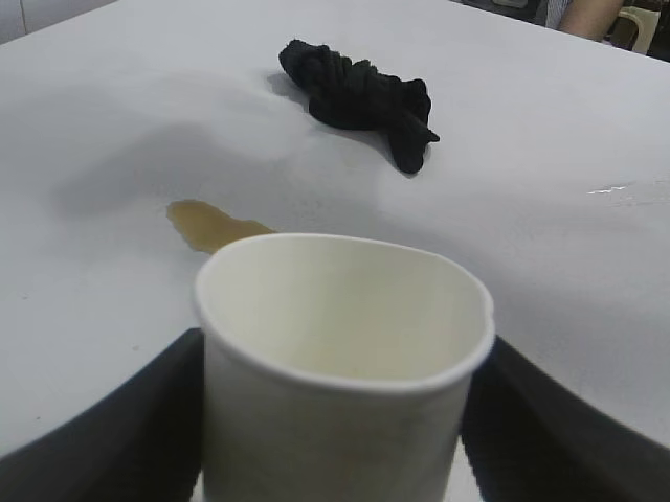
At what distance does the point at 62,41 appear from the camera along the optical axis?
39.4 cm

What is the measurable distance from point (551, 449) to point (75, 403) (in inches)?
5.92

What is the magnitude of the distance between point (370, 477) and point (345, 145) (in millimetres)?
261

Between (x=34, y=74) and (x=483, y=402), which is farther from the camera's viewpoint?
(x=34, y=74)

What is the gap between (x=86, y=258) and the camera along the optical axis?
0.728 feet

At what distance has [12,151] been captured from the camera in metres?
0.272

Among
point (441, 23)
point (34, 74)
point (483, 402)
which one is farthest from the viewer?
point (441, 23)

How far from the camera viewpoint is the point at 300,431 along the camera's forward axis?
78 mm

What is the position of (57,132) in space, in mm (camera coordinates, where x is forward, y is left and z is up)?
(292, 153, 56)

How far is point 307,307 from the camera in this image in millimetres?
124

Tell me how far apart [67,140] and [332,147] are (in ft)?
0.472

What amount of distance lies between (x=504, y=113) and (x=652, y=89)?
21.0cm

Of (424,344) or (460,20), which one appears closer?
(424,344)

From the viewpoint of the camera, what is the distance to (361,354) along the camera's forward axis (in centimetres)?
13.0

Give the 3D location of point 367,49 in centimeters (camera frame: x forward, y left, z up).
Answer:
(47.8, -2.3, 16.5)

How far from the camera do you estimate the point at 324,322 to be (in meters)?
0.126

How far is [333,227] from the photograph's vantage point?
264 mm
